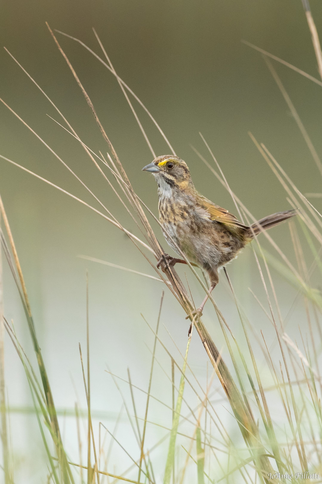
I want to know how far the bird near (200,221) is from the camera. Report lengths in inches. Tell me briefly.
Maybe 19 inches.
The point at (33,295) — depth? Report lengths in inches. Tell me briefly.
About 13 inches from the camera.
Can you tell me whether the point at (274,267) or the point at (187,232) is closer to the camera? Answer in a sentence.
The closer one is the point at (274,267).
